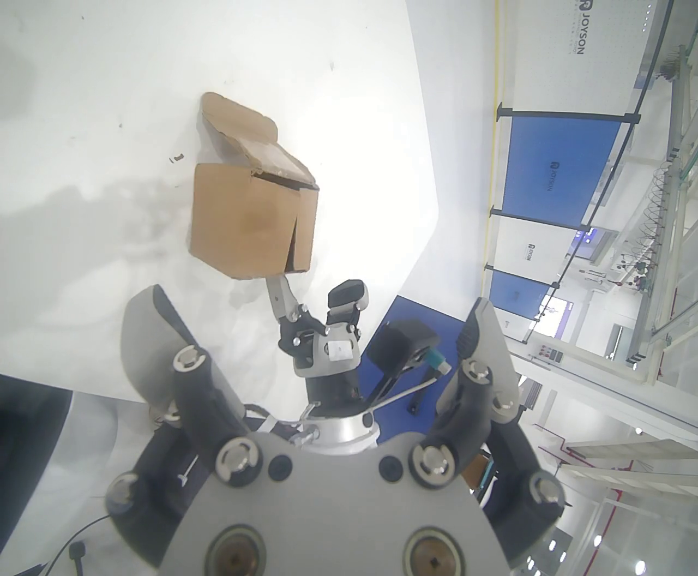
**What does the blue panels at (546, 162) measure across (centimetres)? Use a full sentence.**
Measured across, the blue panels at (546, 162) comes to 91.9 centimetres.

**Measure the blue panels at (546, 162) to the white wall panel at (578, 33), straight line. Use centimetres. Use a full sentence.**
The vector from the blue panels at (546, 162) to the white wall panel at (578, 33) has a length of 121.5 centimetres.

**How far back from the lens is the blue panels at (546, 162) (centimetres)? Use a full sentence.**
In camera coordinates, the blue panels at (546, 162) has a depth of 270.0 centimetres.

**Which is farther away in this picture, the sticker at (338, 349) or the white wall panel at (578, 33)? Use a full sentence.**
Between the sticker at (338, 349) and the white wall panel at (578, 33), the object deeper in the scene is the white wall panel.

